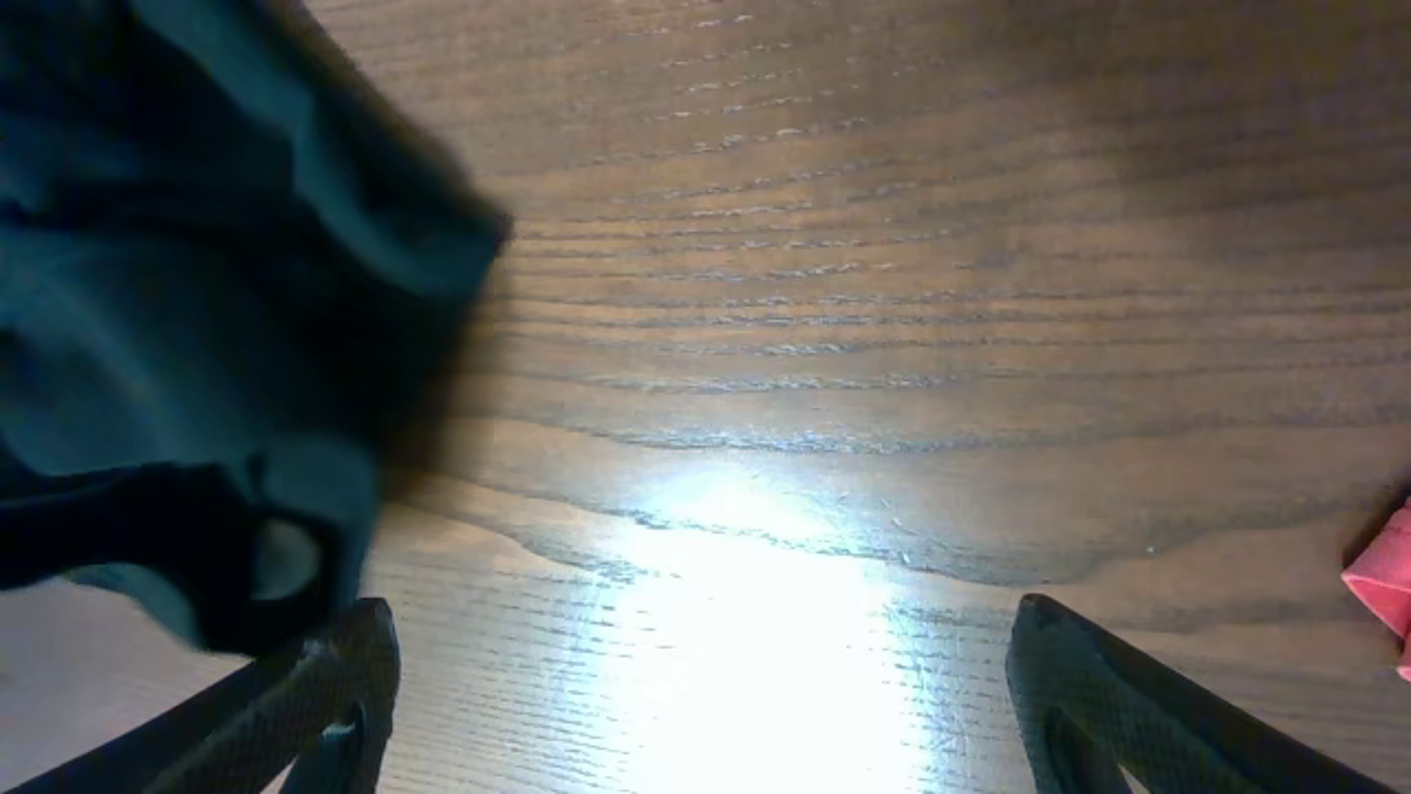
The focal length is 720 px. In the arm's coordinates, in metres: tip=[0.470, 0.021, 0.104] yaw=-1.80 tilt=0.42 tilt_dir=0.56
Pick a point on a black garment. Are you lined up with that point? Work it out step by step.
Black garment: at (248, 252)
Spot straight below the gripper: (821, 465)
Gap right in the image ≈ -0.196 m
Gap up in the image ≈ 0.062 m
Image right, in the arm's axes = (cos(yaw), sin(yaw)) = (cos(-1.80), sin(-1.80)) = (-0.227, -0.974)
Image up, in the arm's axes = (-sin(yaw), cos(yaw)) = (0.974, -0.227)
Move = gap right × image right + gap up × image up = -0.196 × (-0.227, -0.974) + 0.062 × (0.974, -0.227) = (0.105, 0.177) m
Goal = tip + move = (0.470, 0.021) + (0.105, 0.177) = (0.575, 0.198) m
Length of the move = √(0.105² + 0.177²) = 0.206 m
Lined up (within 0.02 m)? 0.206 ≥ 0.02, so no
